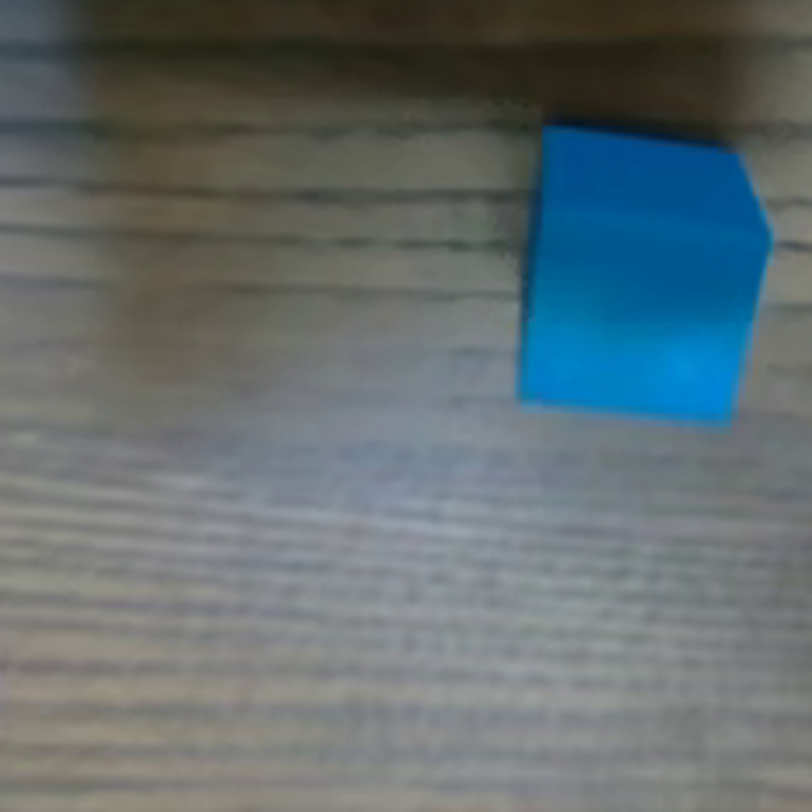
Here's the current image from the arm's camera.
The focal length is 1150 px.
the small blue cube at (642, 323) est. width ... 0.027 m
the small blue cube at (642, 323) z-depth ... 0.135 m
